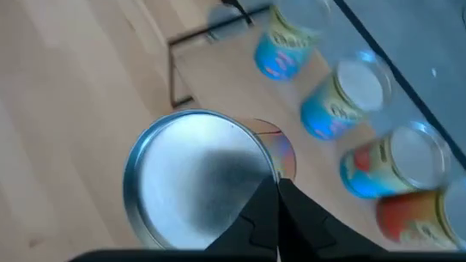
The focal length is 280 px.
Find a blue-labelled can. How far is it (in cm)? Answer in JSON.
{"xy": [351, 94], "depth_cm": 28.2}
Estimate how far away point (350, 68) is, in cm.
29.1
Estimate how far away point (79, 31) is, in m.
0.498
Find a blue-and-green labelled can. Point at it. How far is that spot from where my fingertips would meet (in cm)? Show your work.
Where the fingertips would meet: at (272, 193), depth ≈ 10.9 cm
Blue-and-green labelled can: at (288, 41), depth ≈ 31.0 cm
Forward = object depth - fingertip depth = 31.0 - 10.9 = 20.1 cm
Right of the fingertips ≈ 3.8 cm
Down from the fingertips ≈ -13.4 cm
Total distance = sqrt(forward^2 + right^2 + down^2) = sqrt(20.1^2 + 3.8^2 + (-13.4)^2) = 24.5 cm
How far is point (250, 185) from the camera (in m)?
0.117
